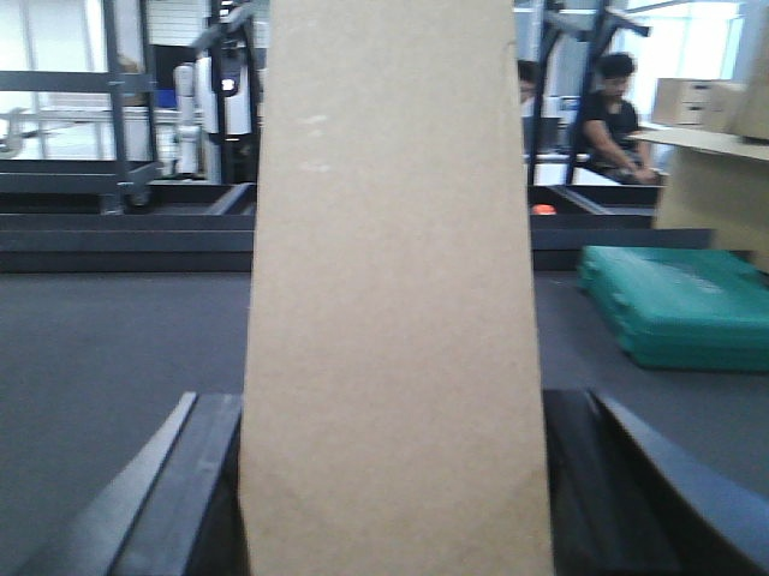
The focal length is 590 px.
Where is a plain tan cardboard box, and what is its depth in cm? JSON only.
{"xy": [391, 301], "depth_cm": 9.2}
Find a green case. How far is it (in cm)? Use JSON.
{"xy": [679, 306], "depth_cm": 78.7}
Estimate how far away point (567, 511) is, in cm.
8.1
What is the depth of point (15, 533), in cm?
48.6
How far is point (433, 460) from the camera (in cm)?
8.8
